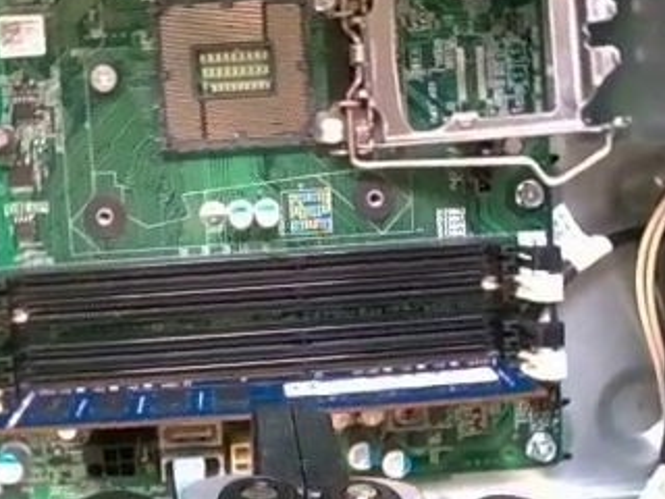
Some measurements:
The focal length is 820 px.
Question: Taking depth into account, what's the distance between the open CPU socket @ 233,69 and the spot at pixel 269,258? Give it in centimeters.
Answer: roughly 5.2 cm

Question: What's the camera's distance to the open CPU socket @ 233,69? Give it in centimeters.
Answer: roughly 22.0 cm

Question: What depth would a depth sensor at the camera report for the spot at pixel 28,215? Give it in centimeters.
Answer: roughly 21.8 cm

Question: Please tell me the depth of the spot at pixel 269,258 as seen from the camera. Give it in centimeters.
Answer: roughly 22.3 cm

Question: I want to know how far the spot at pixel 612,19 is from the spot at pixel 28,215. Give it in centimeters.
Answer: roughly 16.0 cm

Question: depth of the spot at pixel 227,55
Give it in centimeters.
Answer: roughly 21.9 cm

